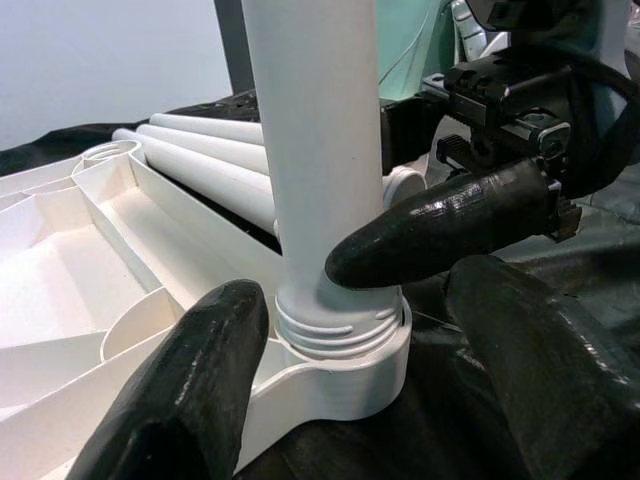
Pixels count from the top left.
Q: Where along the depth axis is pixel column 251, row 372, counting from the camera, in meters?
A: About 0.086 m.
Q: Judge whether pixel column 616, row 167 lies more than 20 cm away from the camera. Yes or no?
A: No.
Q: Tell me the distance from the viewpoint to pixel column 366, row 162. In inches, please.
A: About 5.1 in.
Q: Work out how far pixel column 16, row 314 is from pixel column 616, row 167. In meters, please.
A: About 0.300 m.
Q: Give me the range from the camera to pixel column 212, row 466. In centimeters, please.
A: About 6.4 cm.
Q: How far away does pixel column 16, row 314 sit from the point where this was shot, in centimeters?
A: About 22.6 cm.
